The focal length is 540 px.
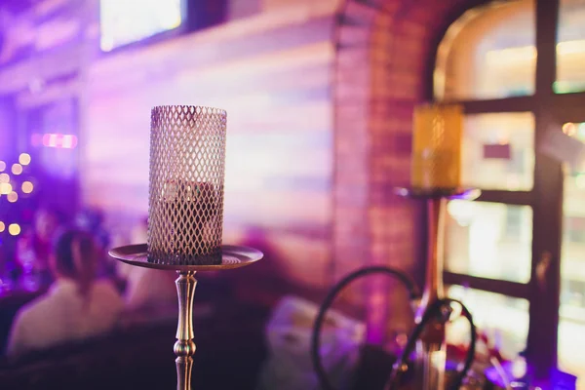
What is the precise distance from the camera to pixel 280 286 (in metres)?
2.78

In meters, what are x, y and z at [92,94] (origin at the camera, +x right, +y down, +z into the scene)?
(-1.76, -0.88, 4.70)

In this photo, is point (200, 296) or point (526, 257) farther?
point (200, 296)

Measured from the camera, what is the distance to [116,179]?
4.29m

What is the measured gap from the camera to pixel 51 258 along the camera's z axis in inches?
94.2

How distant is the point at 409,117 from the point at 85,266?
1.58 m

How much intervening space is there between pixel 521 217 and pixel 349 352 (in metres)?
0.91

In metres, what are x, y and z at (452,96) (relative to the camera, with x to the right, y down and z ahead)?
(0.72, -0.44, 2.40)

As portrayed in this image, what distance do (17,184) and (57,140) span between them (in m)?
0.62

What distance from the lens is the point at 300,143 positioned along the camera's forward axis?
266 cm

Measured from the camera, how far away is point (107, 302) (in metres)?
2.33

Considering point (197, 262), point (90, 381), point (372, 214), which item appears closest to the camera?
point (197, 262)

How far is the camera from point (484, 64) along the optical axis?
2.29 m

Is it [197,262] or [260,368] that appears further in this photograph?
[260,368]

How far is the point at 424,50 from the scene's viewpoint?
2404mm

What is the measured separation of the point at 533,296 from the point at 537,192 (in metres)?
0.41

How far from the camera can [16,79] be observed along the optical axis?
591 centimetres

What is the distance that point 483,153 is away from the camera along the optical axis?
89.6 inches

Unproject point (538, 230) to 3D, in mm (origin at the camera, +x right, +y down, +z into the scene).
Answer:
(960, 139, 2088)

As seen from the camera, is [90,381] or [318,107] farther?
[318,107]

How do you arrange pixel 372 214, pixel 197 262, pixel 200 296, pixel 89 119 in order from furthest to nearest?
pixel 89 119
pixel 200 296
pixel 372 214
pixel 197 262

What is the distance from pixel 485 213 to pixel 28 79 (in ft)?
16.7

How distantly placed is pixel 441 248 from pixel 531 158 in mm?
825
